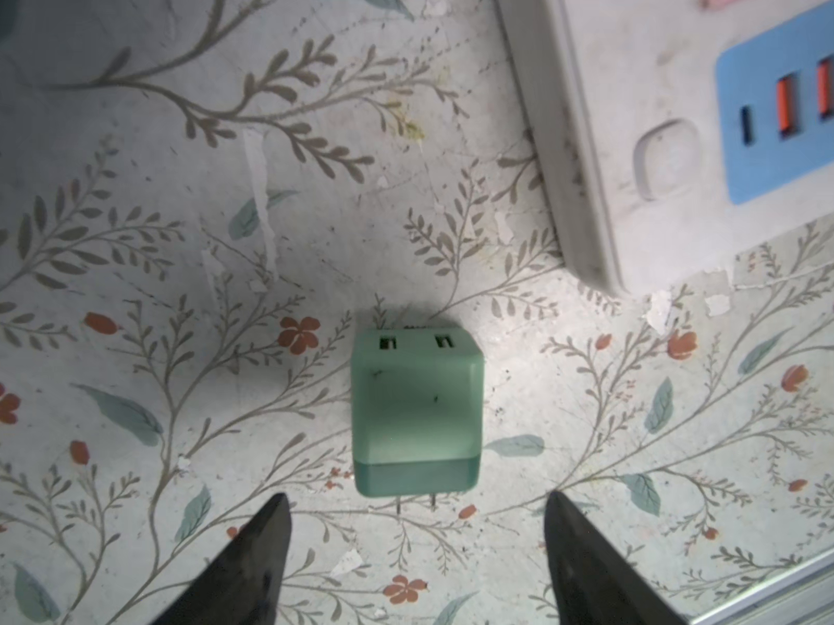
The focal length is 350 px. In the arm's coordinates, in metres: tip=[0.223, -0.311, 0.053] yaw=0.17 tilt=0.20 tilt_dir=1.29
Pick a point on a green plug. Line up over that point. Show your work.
Green plug: at (416, 400)
Spot straight below the gripper: (409, 476)
Gap right in the image ≈ 0.002 m
Gap up in the image ≈ 0.024 m
Image right, in the arm's axes = (cos(yaw), sin(yaw)) = (cos(0.17), sin(0.17)) = (0.986, 0.169)
Image up, in the arm's axes = (-sin(yaw), cos(yaw)) = (-0.169, 0.986)
Move = gap right × image right + gap up × image up = 0.002 × (0.986, 0.169) + 0.024 × (-0.169, 0.986) = (-0.002, 0.024) m
Target = tip + move = (0.223, -0.311) + (-0.002, 0.024) = (0.221, -0.287) m
Length of the move = √((-0.002)² + 0.024²) = 0.024 m
Lined up before moving (within 0.02 m)? 0.024 ≥ 0.02, so no
